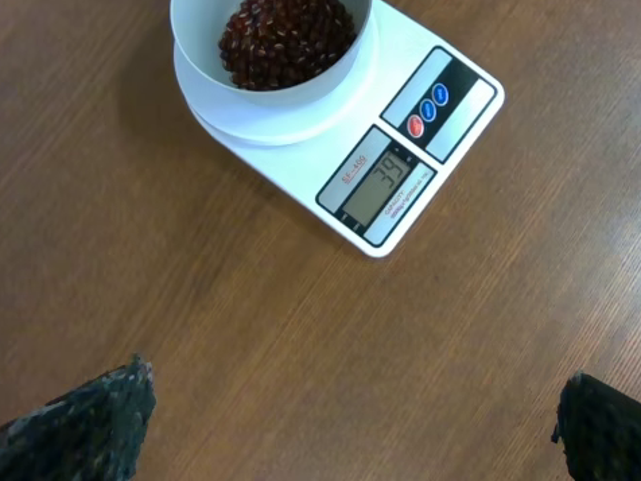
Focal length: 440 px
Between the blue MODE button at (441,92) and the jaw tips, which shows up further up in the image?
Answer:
The blue MODE button at (441,92) is further up in the image.
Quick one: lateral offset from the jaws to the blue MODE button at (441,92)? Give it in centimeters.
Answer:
That's 5.5 centimeters right.
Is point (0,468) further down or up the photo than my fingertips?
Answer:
Point (0,468) is further down in the photo.
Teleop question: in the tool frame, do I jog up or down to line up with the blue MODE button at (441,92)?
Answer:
Move up.
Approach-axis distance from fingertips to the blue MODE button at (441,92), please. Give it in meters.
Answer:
Approximately 0.250 meters.
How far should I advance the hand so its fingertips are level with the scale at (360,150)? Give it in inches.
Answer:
Roughly 8.9 inches.
